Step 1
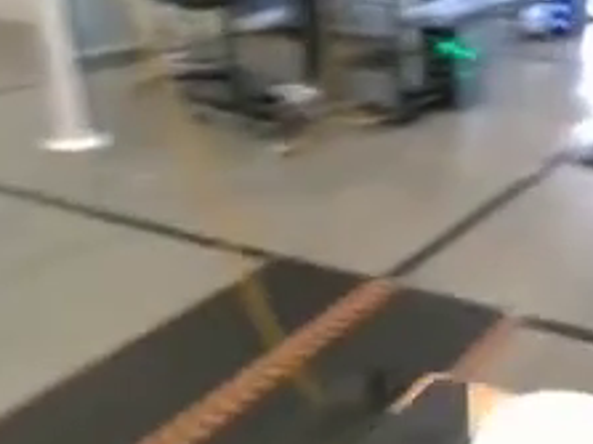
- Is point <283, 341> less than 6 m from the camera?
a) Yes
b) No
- a
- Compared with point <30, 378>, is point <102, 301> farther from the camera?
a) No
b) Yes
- b
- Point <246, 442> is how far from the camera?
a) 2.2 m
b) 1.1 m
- a
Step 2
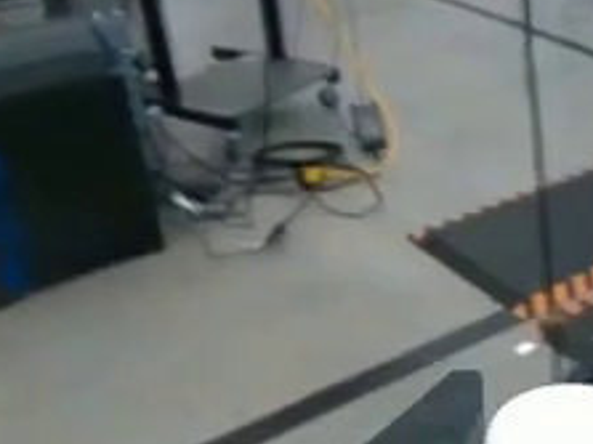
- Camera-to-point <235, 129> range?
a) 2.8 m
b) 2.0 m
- a
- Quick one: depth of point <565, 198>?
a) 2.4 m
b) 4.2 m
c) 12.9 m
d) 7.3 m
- a
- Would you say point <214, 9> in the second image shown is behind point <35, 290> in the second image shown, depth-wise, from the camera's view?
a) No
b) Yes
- b
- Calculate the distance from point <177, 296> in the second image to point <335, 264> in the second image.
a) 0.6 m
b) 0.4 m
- b
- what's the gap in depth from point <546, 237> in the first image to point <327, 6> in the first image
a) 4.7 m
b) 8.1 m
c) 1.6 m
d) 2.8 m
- c
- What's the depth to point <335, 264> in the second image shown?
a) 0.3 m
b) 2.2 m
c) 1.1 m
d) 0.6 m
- b
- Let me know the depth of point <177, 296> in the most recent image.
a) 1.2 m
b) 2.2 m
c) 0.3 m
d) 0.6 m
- b
